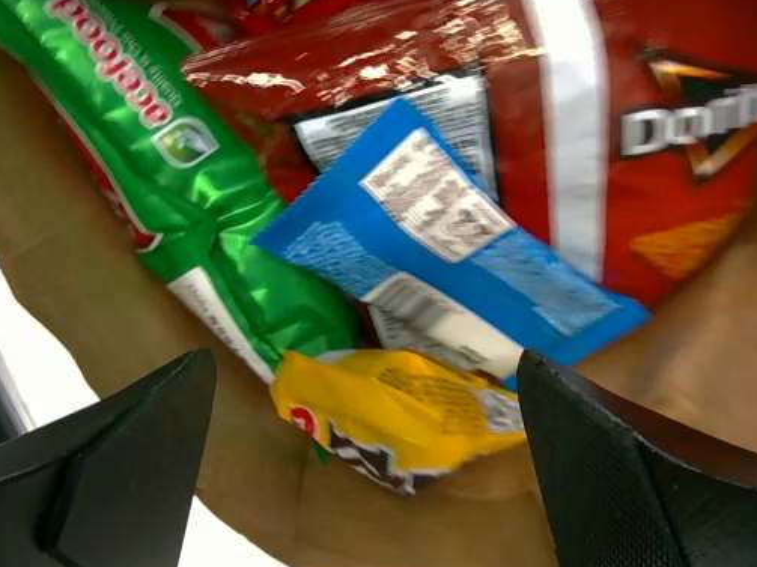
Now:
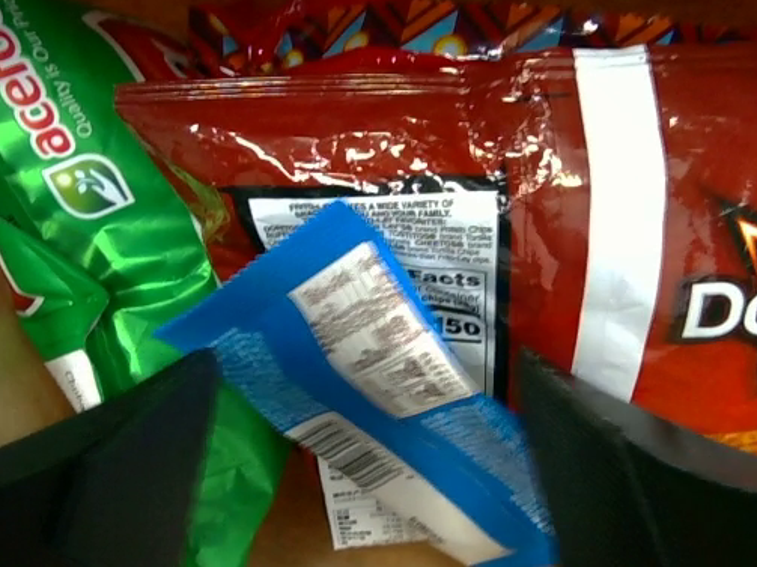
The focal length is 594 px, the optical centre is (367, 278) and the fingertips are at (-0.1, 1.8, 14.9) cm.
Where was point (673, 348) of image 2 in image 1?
[622, 164]
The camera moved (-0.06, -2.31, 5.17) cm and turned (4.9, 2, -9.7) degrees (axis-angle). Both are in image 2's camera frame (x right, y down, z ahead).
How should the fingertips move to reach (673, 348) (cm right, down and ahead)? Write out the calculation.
Match in image 1: (622, 164)
Lens distortion: small
With the camera's turn undone = (622, 164) rotated by (-4.9, -2, 9.7) degrees = (606, 259)
Parallax in y = 259 - 348 = -89 px
Pixels from centre = 259 - 278 = -19 px
Depth = (focal length * move down - pixels from centre * move ahead) / parallax = (594 * (-2.31) - (-19) * 5.17) / (-89) = (-1372.14 - (-98.23)) / (-89) = -1273.91 / (-89) = 14.3 cm
Right of the camera = (x - centre x) * depth / focal length = (673 - 367) * 14.3 / 594 = 7.4 cm
Down from the camera = (y - centre y) * depth / focal length = (348 - 278) * 14.3 / 594 = 1.7 cm
Offset = (right, down, depth) - fingertips = (7.4, 1.7, 14.3) - (-0.1, 1.8, 14.9) = (7.5, -0.1, -0.6) cm
If I closed now, would that point be between the fingertips? no
